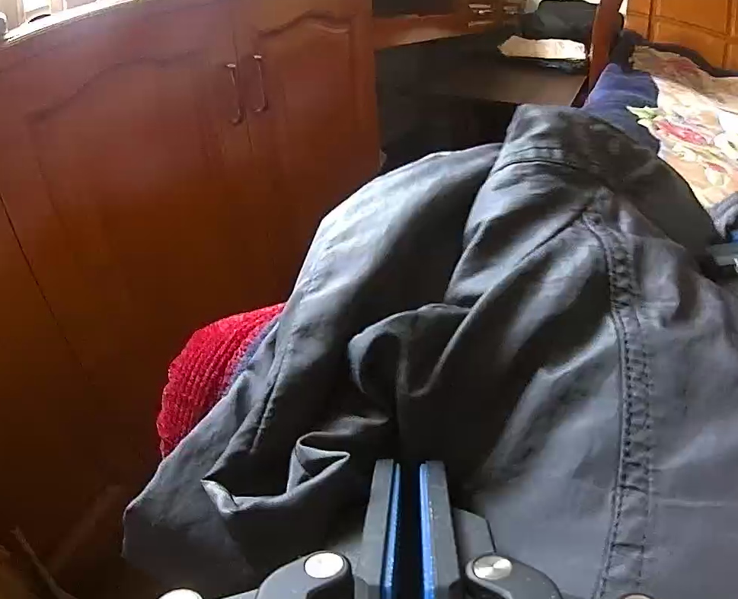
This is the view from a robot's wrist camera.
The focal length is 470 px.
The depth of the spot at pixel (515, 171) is 17.2 cm.
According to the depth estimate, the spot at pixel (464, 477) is 12.4 cm from the camera.
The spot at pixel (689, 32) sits 121.4 cm from the camera.
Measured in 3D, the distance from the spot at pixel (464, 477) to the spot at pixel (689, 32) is 189.0 cm.
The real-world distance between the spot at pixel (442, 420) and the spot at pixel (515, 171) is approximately 10.2 cm.
